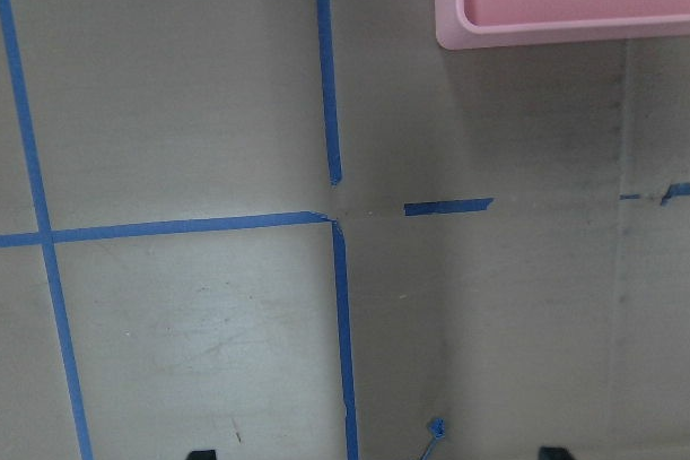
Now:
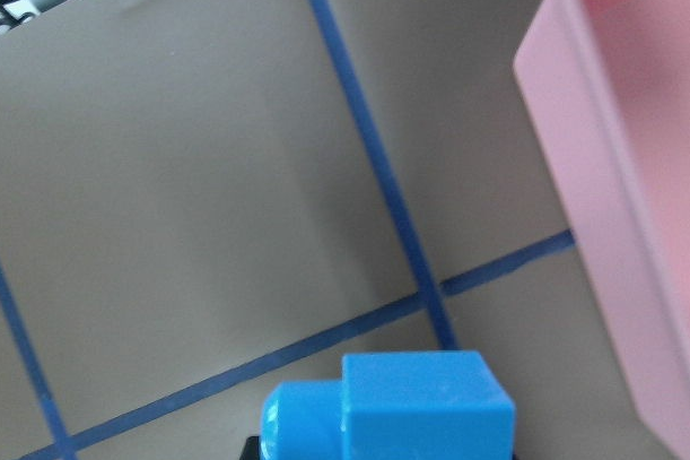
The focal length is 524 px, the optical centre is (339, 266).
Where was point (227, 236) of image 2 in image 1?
out of view
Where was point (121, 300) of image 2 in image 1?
out of view
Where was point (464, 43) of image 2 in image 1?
out of view
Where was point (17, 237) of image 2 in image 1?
out of view
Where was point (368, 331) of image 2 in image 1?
out of view
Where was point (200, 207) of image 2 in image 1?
out of view
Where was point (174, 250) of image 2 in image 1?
out of view
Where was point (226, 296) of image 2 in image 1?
out of view
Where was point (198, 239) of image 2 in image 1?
out of view
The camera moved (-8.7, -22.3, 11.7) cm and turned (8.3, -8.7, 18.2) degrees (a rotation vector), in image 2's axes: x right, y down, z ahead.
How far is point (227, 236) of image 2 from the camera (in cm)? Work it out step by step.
Match in image 1: out of view, so can't triangulate
Estimated depth ~ 31.3 cm
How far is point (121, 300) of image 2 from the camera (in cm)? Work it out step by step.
Match in image 1: out of view, so can't triangulate
Estimated depth ~ 32.1 cm
